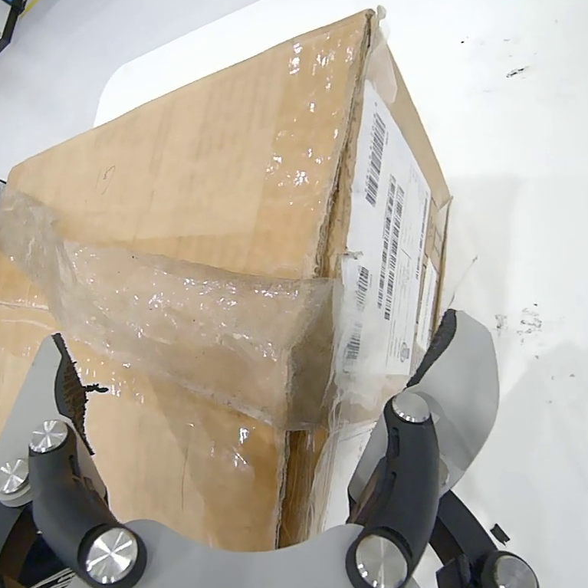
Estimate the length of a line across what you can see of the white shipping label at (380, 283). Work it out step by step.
Physical span ≈ 10.0 cm
Edge pixels: (371, 372), (397, 127)
Span in pixels = √((397 − 371)² + (372 − 127)²) = 246 px
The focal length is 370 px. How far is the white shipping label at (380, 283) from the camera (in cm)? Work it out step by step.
Distance from the camera = focal length × physical span / span in pixels = 370 × 10.0 / 246 = 15.0 cm
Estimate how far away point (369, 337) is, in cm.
14.1
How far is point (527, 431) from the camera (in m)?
0.200
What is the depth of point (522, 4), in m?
0.226
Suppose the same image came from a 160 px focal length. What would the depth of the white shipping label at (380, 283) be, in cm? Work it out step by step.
Distance from the camera = focal length × physical span / span in pixels = 160 × 10.0 / 246 = 6.5 cm
